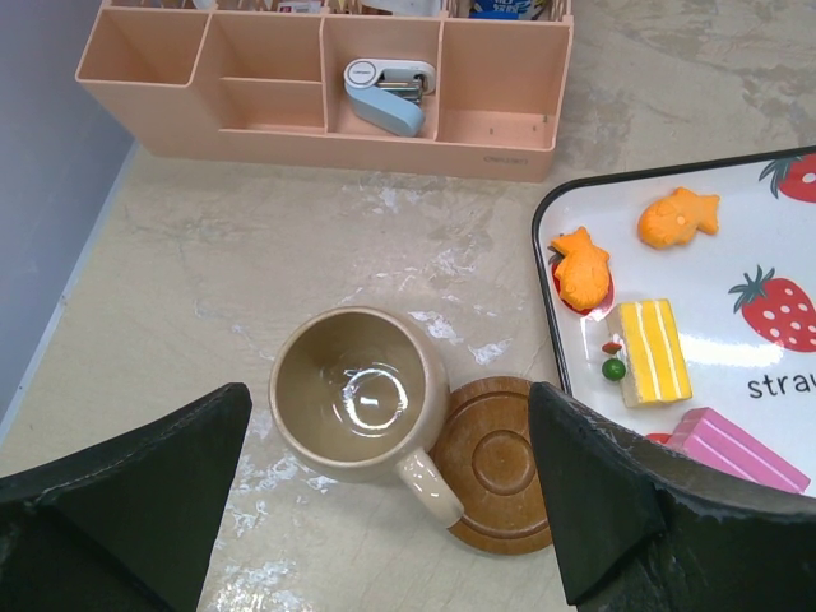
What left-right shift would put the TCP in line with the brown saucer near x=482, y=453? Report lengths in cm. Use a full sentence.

The horizontal offset in the image from the tool tip to the brown saucer is 5.3 centimeters to the right.

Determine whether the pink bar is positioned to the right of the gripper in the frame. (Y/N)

Y

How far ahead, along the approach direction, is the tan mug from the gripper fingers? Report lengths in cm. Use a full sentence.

In the pointing direction, the distance still to close between the jaws and the tan mug is 10.7 centimeters.

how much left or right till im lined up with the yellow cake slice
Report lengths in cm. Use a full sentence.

The left/right displacement of the yellow cake slice relative to the tool tip is 15.6 centimeters to the right.

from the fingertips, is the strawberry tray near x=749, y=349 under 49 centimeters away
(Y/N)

Y

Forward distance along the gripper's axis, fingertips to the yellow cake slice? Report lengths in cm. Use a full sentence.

The forward offset of the yellow cake slice from the gripper's fingertips along the gripper's pointing direction is 8.9 centimeters.

